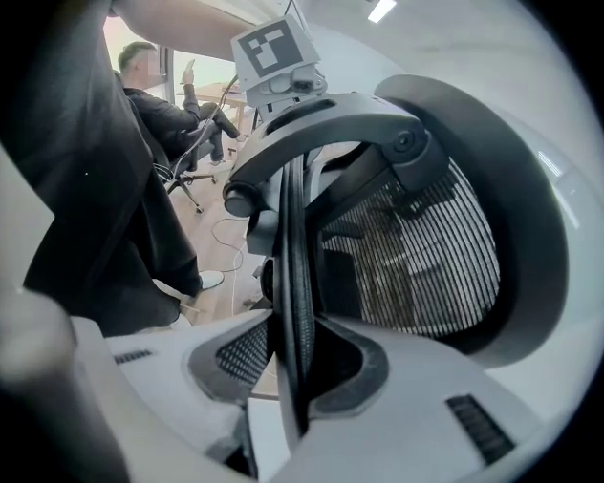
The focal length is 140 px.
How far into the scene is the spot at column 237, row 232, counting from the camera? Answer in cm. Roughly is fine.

118 centimetres

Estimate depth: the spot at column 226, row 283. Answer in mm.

966 millimetres

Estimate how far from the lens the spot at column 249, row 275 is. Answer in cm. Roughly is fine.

106 centimetres

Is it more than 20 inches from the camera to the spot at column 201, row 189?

yes

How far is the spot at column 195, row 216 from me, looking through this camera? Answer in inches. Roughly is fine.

43 inches

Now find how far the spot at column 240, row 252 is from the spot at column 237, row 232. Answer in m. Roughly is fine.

0.19 metres

